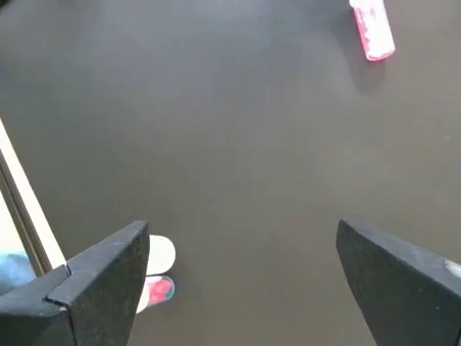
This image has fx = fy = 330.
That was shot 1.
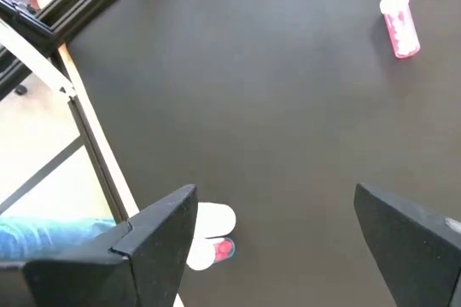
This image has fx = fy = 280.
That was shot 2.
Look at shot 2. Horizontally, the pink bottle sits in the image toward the right.
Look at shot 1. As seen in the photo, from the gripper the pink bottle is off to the right.
